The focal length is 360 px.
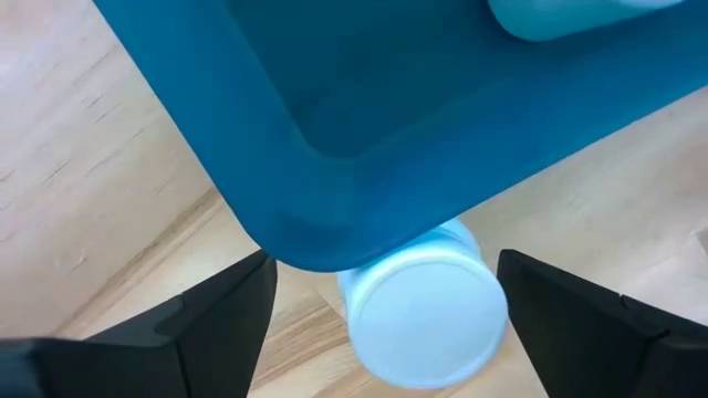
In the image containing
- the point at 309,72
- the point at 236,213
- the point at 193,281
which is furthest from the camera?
the point at 193,281

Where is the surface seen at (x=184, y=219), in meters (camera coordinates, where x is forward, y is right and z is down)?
(0.141, -0.068, 0.006)

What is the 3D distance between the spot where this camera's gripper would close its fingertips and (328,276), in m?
0.049

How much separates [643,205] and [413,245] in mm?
131

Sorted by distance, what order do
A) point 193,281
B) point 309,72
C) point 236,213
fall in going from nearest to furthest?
point 236,213
point 309,72
point 193,281

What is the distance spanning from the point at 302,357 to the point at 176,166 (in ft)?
0.323

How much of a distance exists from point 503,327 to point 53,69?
0.537 feet

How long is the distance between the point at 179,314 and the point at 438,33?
11.9 centimetres

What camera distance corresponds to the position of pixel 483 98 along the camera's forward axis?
0.132 metres

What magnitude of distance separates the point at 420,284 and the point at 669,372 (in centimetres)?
4.2

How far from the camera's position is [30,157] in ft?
0.432

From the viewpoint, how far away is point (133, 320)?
0.212 ft

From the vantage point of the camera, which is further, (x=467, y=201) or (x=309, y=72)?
(x=309, y=72)

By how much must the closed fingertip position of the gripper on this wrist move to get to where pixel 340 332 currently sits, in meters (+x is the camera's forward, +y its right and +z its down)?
(0.050, -0.018, 0.038)

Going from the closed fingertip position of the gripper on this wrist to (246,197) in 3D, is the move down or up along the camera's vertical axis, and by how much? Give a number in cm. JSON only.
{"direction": "up", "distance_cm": 2.1}

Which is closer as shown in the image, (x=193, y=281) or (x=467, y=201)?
(x=467, y=201)

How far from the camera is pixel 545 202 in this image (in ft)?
0.483

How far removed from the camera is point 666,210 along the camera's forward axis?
0.495 feet

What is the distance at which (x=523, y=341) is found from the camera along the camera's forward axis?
9.4 centimetres

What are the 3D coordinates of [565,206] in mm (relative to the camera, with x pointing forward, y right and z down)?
(148, 87, 1)

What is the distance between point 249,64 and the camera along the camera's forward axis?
12.3cm

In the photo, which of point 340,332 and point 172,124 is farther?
point 340,332

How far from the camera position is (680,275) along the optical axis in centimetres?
16.0

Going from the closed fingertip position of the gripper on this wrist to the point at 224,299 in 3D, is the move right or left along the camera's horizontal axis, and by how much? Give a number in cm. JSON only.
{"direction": "left", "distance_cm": 3.7}

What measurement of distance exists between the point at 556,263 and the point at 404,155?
85mm

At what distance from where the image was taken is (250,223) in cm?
7.4

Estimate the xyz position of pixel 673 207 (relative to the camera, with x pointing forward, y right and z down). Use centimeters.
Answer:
(15.1, 13.4, 0.1)
